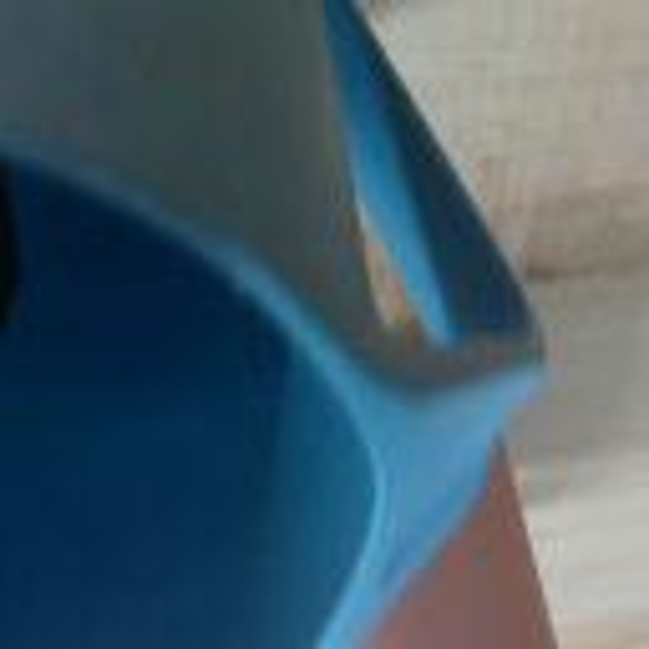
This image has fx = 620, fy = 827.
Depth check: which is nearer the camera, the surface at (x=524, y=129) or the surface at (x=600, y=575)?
The surface at (x=524, y=129)
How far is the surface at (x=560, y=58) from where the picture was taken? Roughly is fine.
149 mm
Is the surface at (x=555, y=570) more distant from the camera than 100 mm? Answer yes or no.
Yes
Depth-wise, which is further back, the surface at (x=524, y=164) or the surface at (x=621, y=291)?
The surface at (x=621, y=291)
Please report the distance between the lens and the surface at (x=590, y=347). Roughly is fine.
207 mm
